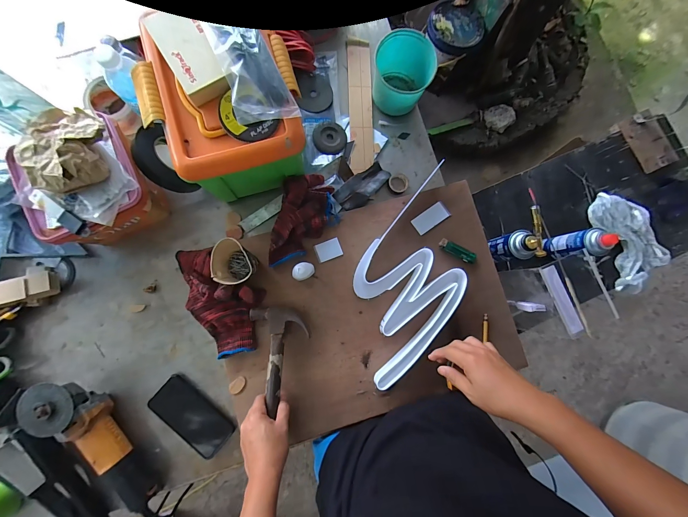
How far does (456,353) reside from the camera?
44.7cm

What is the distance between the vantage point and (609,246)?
2.188 feet

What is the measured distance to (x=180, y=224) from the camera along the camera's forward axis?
63.0cm

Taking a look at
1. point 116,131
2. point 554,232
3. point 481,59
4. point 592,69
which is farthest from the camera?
point 592,69

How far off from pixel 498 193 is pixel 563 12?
130.5cm

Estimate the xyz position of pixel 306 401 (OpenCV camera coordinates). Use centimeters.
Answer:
(-7.6, 29.0, 59.3)

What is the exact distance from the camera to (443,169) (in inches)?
56.22

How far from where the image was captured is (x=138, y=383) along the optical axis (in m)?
0.588

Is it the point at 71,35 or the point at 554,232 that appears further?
the point at 554,232

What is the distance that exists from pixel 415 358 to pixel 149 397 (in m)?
0.527

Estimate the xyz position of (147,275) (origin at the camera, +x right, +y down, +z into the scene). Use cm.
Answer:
(-40.9, 3.5, 60.9)

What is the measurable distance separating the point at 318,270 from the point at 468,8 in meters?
1.246

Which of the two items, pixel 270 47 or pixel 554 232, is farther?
pixel 554 232

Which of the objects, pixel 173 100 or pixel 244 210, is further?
pixel 244 210

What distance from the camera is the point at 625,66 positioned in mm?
1682

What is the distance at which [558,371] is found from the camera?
1.356 m

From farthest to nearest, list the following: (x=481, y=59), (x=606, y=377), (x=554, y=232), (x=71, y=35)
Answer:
(x=606, y=377) → (x=481, y=59) → (x=554, y=232) → (x=71, y=35)

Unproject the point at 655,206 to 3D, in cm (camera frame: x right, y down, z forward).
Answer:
(91.1, -15.1, 85.6)

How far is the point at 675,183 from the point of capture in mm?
854

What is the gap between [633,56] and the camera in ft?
5.533

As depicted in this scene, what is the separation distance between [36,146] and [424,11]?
5.089ft

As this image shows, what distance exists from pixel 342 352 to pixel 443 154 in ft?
3.678

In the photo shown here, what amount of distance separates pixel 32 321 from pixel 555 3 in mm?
1853
